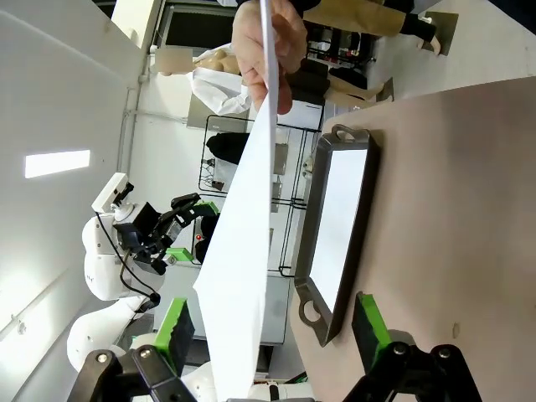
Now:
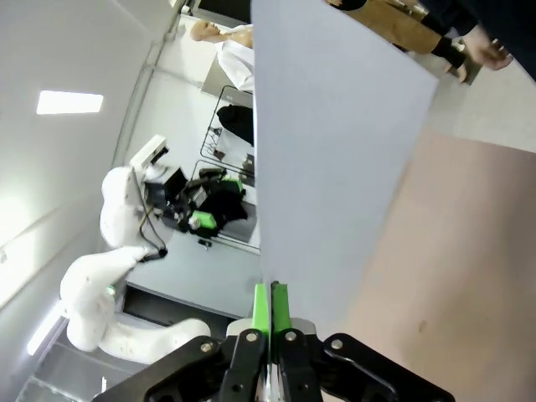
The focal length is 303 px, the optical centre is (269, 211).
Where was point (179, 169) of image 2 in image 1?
[147, 204]
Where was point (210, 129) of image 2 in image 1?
[203, 161]
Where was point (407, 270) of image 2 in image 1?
[423, 265]
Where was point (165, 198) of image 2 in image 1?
[138, 240]
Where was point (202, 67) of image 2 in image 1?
[182, 102]
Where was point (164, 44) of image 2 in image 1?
[140, 87]
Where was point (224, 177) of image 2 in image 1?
[196, 203]
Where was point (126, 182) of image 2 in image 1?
[95, 229]
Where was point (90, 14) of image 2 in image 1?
[58, 71]
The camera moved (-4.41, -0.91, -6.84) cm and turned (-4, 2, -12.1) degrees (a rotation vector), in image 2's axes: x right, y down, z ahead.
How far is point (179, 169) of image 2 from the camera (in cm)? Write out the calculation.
In image 1: (147, 204)
Lens distortion: too large to triangulate
Estimated depth ≈ 53.5 cm
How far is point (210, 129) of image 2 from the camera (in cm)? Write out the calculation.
In image 1: (203, 161)
Lens distortion: small
With the camera's turn undone = (203, 161) rotated by (4, -2, 12.1) degrees = (205, 124)
Parallax in x = 205 - 210 = -5 px, too small to triangulate
Estimated depth ≈ 423.7 cm
